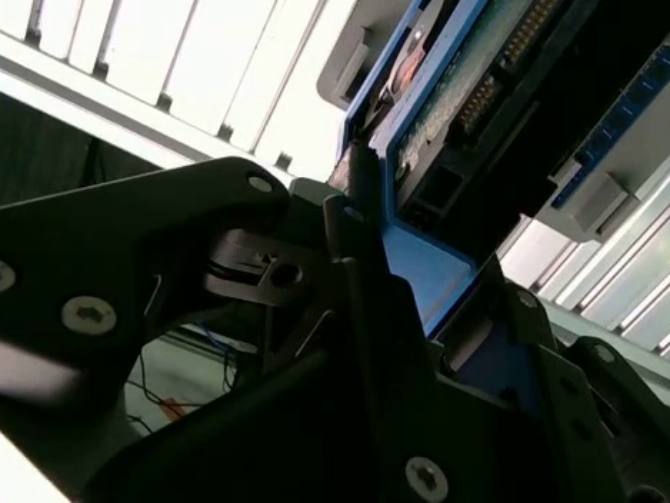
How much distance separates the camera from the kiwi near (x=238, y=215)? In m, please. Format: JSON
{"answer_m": null}

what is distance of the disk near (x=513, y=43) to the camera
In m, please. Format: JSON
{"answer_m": 0.110}

